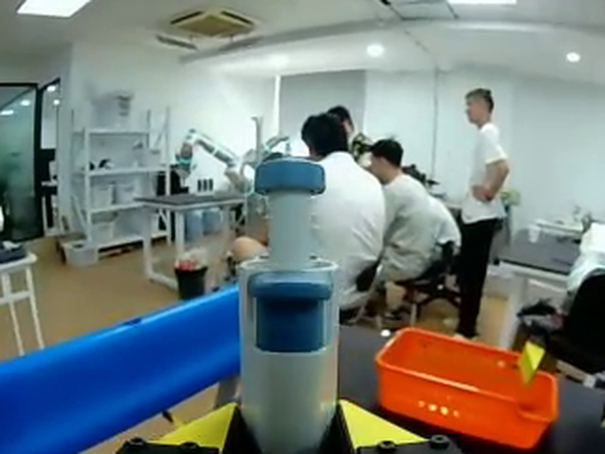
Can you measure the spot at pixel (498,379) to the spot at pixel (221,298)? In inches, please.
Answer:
It comes to 21.0 inches.
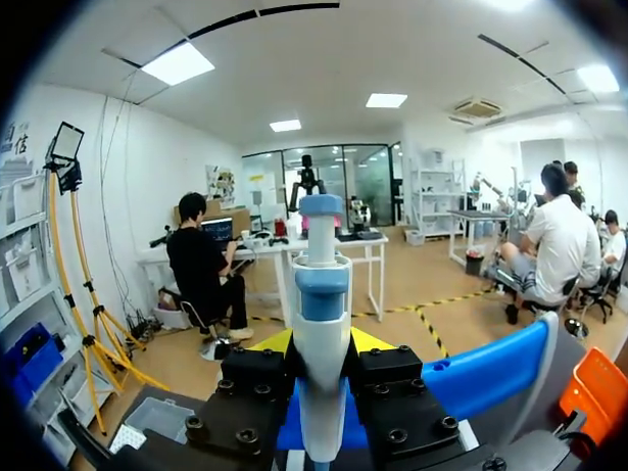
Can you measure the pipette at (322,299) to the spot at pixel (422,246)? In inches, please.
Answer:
It comes to 161.3 inches.
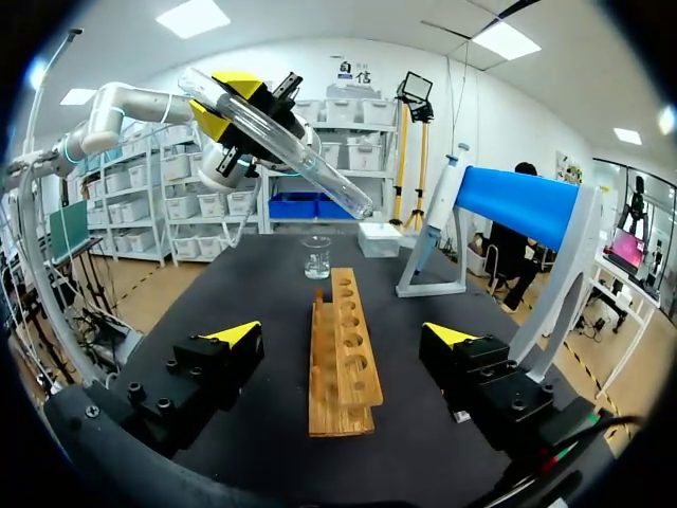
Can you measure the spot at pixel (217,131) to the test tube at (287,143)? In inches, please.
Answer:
It comes to 2.4 inches.
